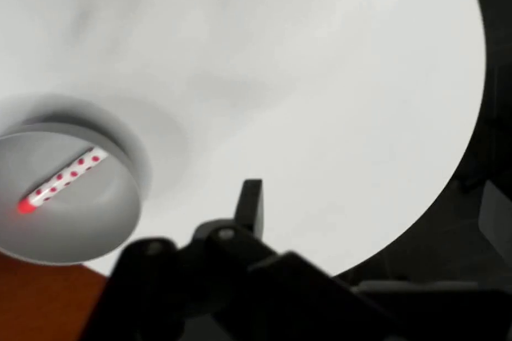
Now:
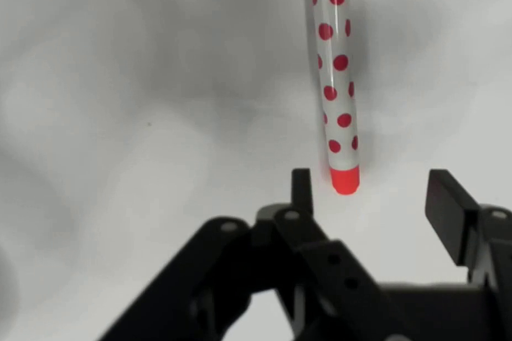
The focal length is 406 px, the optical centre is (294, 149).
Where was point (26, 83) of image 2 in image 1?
[184, 79]
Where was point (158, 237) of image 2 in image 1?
[225, 159]
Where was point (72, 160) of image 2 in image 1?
[194, 116]
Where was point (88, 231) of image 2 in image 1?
[192, 153]
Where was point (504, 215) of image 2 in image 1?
on the gripper
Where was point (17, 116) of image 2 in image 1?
[176, 93]
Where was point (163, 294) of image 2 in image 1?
on the gripper
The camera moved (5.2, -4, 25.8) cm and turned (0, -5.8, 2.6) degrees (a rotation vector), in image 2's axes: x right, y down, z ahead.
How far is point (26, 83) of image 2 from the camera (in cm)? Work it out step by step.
Same point in image 1: (184, 79)
Lens distortion: small
With the camera's turn undone = (184, 79) rotated by (0, 5.8, -2.6) degrees = (224, 85)
Shift in x = 224 - 26 = 198 px
Pixels from centre = 224 - 294 = -70 px
Depth = (focal length · move right - pixels from centre · move ahead) / shift = (406 · 5.2 - (-70) · 25.8) / 198 = (2111.2 - (-1806)) / 198 = 3917.2 / 198 = 19.8 cm
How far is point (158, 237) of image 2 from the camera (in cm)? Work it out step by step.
Same point in image 1: (225, 159)
Lens distortion: small
With the camera's turn undone = (225, 159) rotated by (0, 5.8, -2.6) degrees = (267, 161)
Shift in x = 267 - 158 = 109 px
Pixels from centre = 267 - 294 = -27 px
Depth = (focal length · move right - pixels from centre · move ahead) / shift = (406 · 5.2 - (-27) · 25.8) / 109 = (2111.2 - (-696.6)) / 109 = 2807.8 / 109 = 25.8 cm
